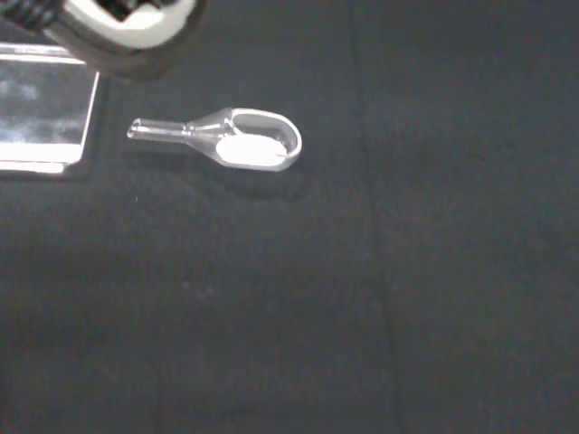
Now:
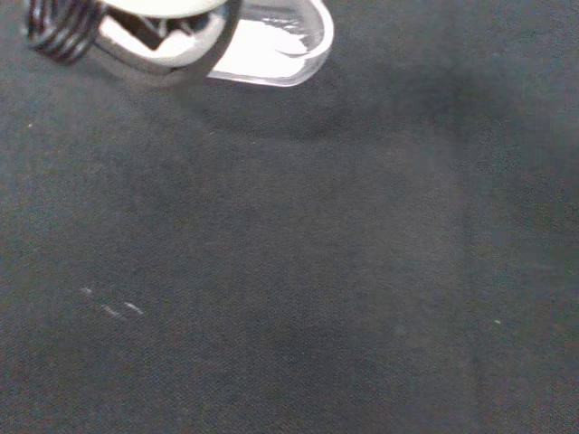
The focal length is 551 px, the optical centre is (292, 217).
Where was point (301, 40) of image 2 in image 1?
[283, 145]
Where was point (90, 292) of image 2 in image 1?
[188, 286]
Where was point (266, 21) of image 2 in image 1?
[264, 133]
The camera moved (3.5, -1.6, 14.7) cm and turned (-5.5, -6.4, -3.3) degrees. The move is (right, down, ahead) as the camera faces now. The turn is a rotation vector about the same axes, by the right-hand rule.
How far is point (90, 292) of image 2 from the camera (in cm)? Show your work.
Match in image 1: (188, 286)
Lens distortion: small
Corrected for the turn = (188, 286) rotated by (5.5, 6.4, 3.3) degrees = (249, 228)
Shift in x = 249 - 90 = 159 px
Pixels from centre = 249 - 292 = -43 px
Depth = (focal length · move right - pixels from centre · move ahead) / shift = (551 · 3.5 - (-43) · 14.7) / 159 = (1928.5 - (-632.1)) / 159 = 2560.6 / 159 = 16.1 cm
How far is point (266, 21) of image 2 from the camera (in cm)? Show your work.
Match in image 1: (264, 133)
Lens distortion: small
Corrected for the turn = (264, 133) rotated by (5.5, 6.4, 3.3) degrees = (332, 78)
Shift in x = 332 - 266 = 66 px
Pixels from centre = 332 - 292 = 40 px
Depth = (focal length · move right - pixels from centre · move ahead) / shift = (551 · 3.5 - 40 · 14.7) / 66 = (1928.5 - 588) / 66 = 1340.5 / 66 = 20.3 cm
